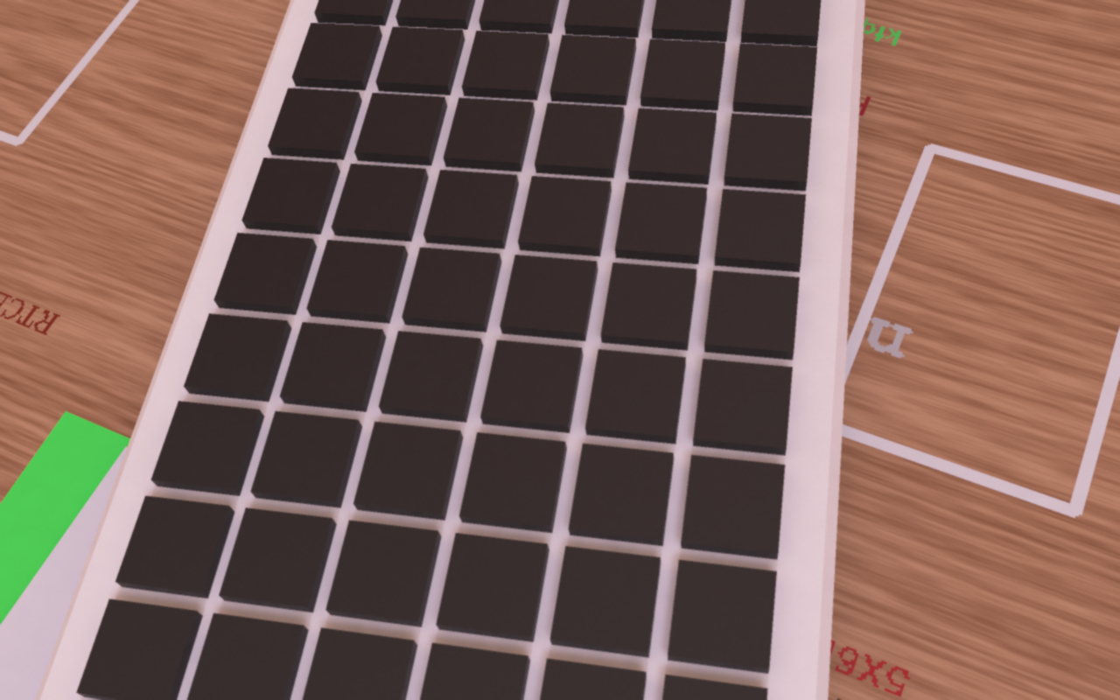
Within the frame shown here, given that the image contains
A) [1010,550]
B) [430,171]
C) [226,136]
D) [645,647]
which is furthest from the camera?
[226,136]

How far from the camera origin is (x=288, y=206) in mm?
241

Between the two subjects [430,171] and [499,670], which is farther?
[430,171]

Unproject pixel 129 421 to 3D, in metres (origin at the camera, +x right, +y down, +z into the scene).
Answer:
(-0.088, 0.015, 0.243)

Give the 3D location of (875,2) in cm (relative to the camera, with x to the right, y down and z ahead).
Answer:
(7.4, -8.1, 27.9)

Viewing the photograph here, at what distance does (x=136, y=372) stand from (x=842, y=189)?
0.148m

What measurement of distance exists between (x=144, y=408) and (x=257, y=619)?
0.169 ft

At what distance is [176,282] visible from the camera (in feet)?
0.850

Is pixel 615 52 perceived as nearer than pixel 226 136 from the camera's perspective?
Yes

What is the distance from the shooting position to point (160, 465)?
0.705ft

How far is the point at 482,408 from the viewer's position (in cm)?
21.4

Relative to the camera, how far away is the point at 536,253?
23.3 cm

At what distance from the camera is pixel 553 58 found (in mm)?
258

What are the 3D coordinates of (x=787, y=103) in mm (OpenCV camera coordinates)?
(46, -50, 241)

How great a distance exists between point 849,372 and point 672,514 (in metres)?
0.052

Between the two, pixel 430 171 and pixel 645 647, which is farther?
pixel 430 171

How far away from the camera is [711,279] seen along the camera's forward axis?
226 millimetres

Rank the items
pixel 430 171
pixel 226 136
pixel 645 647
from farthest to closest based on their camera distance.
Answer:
pixel 226 136 > pixel 430 171 > pixel 645 647

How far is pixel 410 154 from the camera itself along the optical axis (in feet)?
0.803

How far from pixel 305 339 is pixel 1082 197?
16.0cm

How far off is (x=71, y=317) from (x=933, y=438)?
18.0 centimetres

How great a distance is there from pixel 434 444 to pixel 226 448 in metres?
0.038

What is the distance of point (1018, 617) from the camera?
20.6cm
